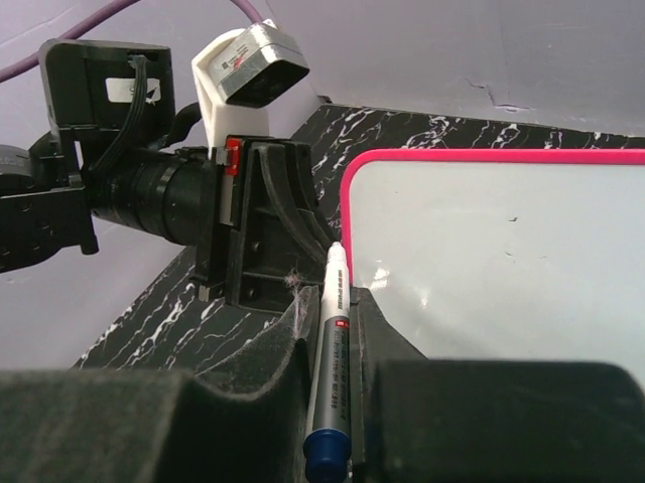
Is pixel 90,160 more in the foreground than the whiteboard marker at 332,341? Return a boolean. false
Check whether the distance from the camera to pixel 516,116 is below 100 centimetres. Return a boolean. true
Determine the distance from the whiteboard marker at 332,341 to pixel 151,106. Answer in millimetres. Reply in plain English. The Euclidean distance from the whiteboard marker at 332,341 to pixel 151,106 measures 217 millimetres.
